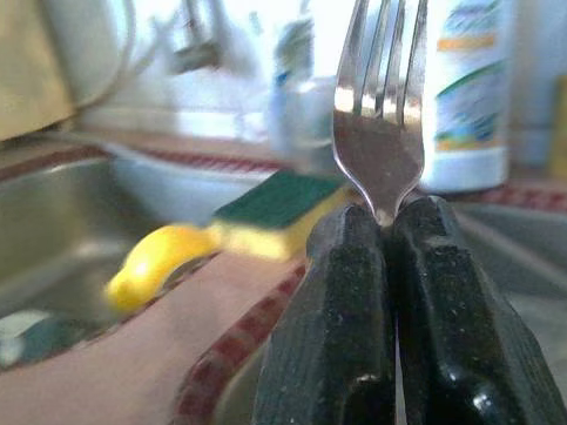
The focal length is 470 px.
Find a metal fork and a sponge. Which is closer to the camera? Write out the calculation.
Metal fork: at (378, 139), depth: about 11.6 cm
Sponge: at (268, 223), depth: about 32.2 cm
Compare the depths: 11.6 < 32.2
Closer: metal fork
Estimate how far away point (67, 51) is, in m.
0.686
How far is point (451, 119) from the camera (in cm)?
36.5
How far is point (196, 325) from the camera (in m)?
0.261
